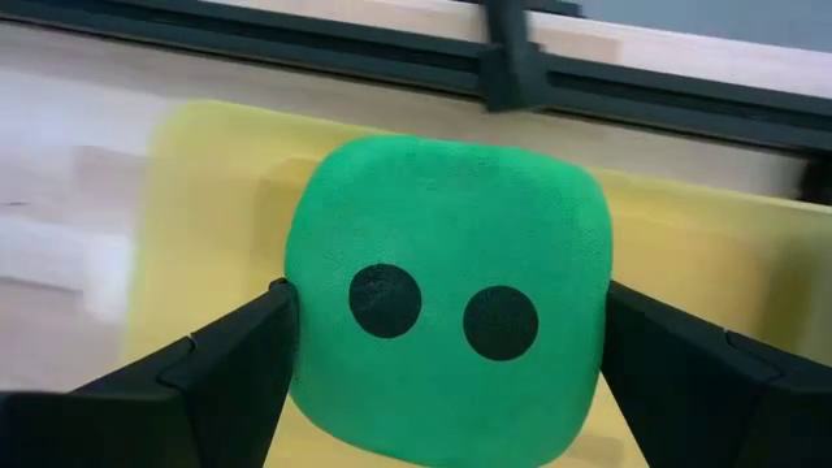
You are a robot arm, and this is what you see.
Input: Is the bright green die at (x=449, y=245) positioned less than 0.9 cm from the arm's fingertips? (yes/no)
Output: no
